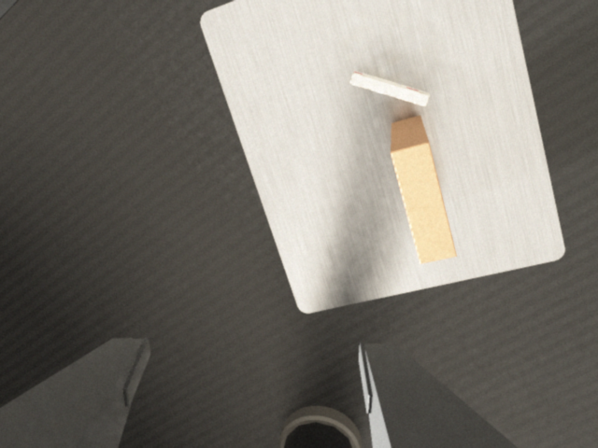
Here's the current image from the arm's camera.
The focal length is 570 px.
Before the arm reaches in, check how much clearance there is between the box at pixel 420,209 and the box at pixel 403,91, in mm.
11 mm

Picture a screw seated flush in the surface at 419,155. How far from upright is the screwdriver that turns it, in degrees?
0 degrees

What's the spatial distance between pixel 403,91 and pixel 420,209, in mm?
131 mm

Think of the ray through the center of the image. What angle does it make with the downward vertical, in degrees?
20 degrees

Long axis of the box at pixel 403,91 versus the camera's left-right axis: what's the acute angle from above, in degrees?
16 degrees

